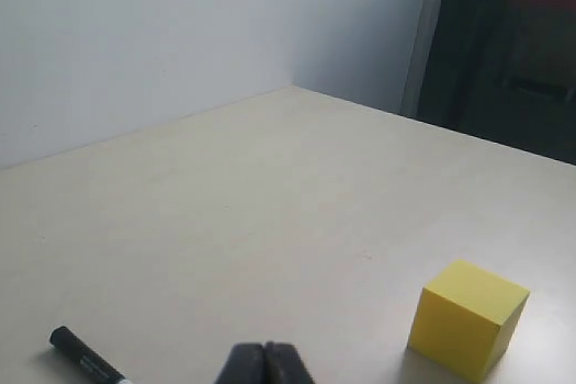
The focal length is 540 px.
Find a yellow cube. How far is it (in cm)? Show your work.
Location: (465, 318)
Endpoints: (444, 366), (486, 271)
Apparent span = √((486 - 444)² + (366 - 271)²) = 104 px
Physical span ≈ 8.0 cm
Distance = focal length · physical span / apparent span = 540 · 8.0 / 104 = 41.5 cm
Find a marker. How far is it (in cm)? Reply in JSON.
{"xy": [113, 380], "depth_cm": 37.0}
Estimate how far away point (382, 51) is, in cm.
130.1
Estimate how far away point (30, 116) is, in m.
0.67
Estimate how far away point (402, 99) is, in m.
1.50
